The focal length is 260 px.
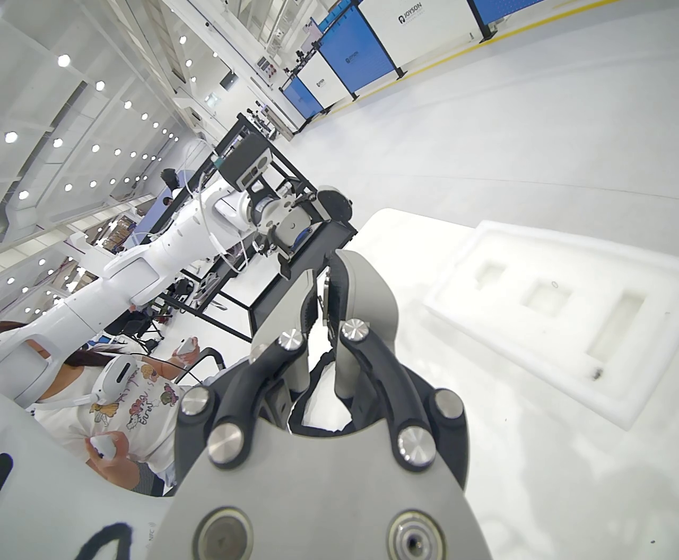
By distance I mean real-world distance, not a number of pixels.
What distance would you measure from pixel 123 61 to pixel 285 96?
10.135 ft

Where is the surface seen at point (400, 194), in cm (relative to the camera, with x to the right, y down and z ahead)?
(53.9, -57.3, 193.1)

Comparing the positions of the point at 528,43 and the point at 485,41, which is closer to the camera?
the point at 528,43

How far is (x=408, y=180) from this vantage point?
196.2 cm

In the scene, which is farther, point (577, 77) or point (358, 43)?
point (358, 43)

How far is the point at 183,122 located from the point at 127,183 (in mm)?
1982

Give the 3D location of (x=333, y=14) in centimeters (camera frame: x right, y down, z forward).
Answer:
(6.8, -380.2, 352.8)

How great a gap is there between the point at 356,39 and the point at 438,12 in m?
1.381

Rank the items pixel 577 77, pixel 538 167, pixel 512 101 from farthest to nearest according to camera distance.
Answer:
pixel 512 101
pixel 577 77
pixel 538 167

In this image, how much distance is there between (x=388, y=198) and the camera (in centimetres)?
200.7

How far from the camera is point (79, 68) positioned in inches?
136.05

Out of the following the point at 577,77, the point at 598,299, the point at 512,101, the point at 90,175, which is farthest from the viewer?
the point at 90,175

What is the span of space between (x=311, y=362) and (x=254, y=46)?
663.7cm

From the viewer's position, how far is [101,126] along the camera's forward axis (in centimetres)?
475.3

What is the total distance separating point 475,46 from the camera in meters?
2.578

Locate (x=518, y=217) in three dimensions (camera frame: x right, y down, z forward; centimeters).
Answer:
(89.4, -24.3, 114.6)

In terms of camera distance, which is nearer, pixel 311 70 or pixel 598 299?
pixel 598 299

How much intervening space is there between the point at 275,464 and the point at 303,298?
6.1cm

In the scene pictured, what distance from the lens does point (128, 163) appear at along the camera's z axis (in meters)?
5.631

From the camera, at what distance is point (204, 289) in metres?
1.252

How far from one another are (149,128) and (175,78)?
52.19 inches

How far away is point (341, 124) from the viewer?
440.4 centimetres

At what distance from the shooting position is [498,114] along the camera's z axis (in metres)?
1.662
